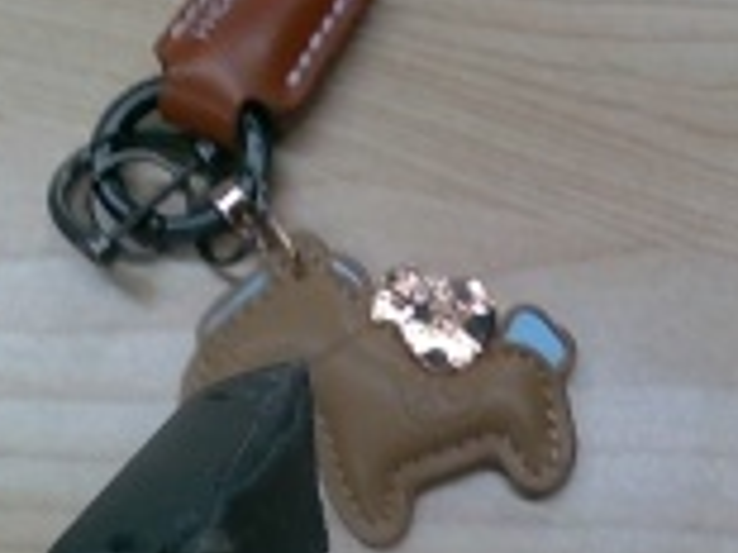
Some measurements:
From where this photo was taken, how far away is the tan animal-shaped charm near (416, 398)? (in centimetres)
14.7

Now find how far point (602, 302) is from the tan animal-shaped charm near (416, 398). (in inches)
1.3

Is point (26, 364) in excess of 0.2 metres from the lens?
No.

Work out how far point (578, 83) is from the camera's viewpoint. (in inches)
6.7

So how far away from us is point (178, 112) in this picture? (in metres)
0.167

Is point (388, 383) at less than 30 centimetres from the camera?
Yes.

